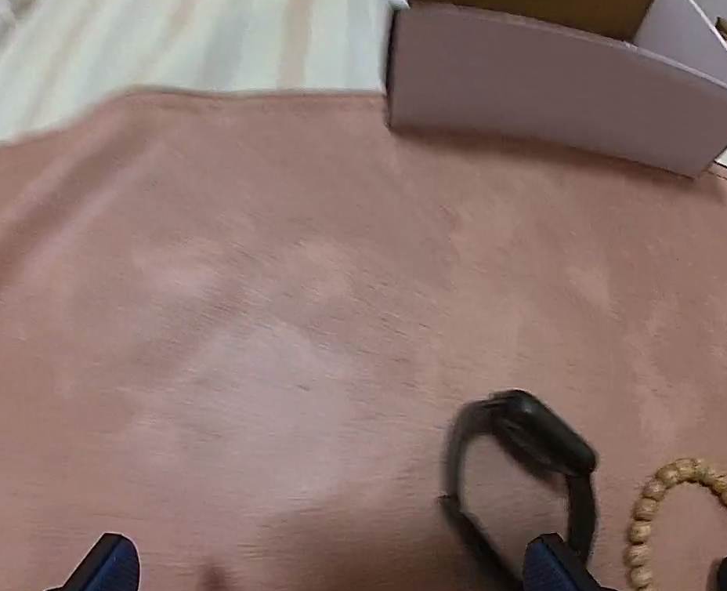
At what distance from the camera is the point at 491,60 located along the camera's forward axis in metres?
0.176

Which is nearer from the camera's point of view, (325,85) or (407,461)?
(407,461)

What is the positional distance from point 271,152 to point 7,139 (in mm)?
172

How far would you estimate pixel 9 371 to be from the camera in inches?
6.55

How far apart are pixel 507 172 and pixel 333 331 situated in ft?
0.370

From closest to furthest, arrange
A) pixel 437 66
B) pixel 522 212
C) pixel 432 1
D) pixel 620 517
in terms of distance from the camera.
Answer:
pixel 620 517, pixel 437 66, pixel 522 212, pixel 432 1

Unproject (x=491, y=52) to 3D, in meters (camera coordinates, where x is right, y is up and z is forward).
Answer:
(0.051, 0.100, 0.171)

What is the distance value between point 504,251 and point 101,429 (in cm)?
17.8

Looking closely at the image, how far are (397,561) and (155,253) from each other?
15.6 cm

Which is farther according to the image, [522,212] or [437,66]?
[522,212]

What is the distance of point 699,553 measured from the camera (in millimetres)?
149

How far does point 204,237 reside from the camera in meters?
0.194

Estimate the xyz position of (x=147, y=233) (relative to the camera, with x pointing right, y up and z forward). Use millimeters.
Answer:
(-92, 30, 194)

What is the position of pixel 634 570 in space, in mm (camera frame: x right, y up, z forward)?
(112, -102, 146)

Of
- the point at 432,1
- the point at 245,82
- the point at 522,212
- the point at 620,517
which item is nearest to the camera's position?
the point at 620,517

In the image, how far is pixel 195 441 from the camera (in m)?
0.161

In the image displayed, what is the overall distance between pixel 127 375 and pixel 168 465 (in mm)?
40

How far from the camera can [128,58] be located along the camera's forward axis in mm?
246

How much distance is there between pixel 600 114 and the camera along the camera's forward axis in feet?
0.644

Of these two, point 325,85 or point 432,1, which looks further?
point 432,1

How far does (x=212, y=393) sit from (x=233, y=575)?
6.8cm

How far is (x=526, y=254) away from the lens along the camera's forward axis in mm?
198

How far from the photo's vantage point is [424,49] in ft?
0.570
